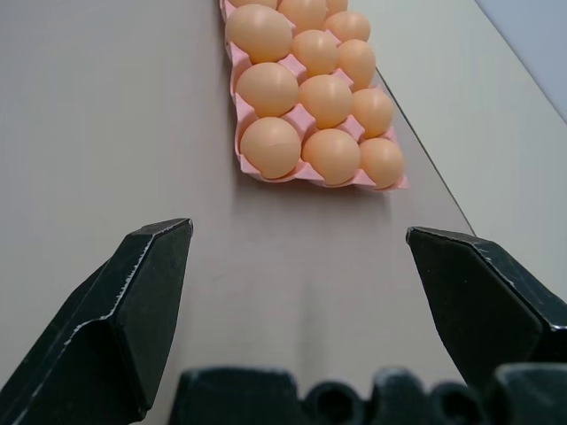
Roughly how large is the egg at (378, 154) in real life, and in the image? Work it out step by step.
True size ≈ 3.6 cm
Edges: (368, 140), (396, 181)
Apparent size = √((396 − 368)² + (181 − 140)²) = 50 px
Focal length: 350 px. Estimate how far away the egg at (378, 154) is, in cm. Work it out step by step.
Depth = focal length × true size / apparent size = 350 × 3.6 / 50 = 25.2 cm
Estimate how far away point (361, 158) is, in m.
0.247
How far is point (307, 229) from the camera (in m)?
0.233
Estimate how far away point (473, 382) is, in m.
0.073
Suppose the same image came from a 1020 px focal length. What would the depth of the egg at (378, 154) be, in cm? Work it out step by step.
Depth = focal length × true size / apparent size = 1020 × 3.6 / 50 = 73.4 cm
